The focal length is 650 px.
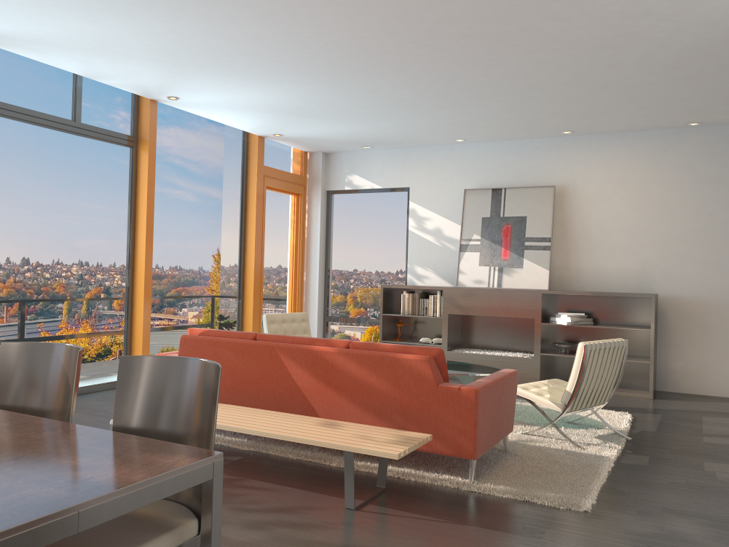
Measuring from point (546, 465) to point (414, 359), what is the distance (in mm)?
1264

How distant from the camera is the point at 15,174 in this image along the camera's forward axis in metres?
5.88

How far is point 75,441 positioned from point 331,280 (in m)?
7.84

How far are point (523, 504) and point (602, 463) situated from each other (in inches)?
40.8

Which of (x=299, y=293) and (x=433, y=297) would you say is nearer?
(x=433, y=297)

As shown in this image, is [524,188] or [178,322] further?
[524,188]

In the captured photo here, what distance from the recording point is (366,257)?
9685 mm

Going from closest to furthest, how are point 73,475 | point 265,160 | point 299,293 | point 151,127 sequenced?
point 73,475
point 151,127
point 265,160
point 299,293

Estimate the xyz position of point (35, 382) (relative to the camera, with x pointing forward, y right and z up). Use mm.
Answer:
(2711, -1383, -459)

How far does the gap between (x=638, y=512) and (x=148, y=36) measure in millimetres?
4836

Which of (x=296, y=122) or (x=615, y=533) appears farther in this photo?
(x=296, y=122)

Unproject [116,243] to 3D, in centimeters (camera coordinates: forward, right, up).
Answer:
(693, -266, 32)

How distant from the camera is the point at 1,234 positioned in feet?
18.9

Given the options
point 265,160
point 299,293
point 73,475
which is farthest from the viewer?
point 299,293

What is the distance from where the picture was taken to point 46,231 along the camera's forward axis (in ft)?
20.2

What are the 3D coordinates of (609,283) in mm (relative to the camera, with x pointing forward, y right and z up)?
(8042, 3051, -126)

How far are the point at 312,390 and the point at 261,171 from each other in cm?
511

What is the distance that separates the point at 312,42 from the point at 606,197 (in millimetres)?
4586

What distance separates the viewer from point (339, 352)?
4.22 metres

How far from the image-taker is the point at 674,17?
14.8ft

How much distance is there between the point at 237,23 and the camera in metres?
4.82

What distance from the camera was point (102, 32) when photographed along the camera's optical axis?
5.07 m

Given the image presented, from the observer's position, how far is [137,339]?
7.06m
